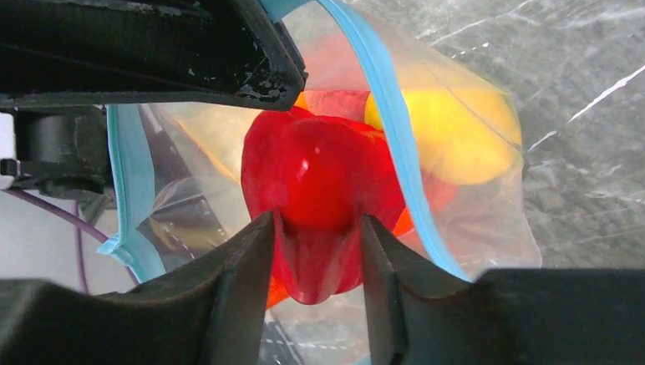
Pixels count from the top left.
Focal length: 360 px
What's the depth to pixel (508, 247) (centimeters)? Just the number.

31

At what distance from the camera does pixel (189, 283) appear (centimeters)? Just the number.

8

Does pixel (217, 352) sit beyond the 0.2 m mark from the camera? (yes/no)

No

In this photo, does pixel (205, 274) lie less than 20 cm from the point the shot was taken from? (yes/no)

Yes

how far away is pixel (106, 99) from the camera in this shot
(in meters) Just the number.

0.08

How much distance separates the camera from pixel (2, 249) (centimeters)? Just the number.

49

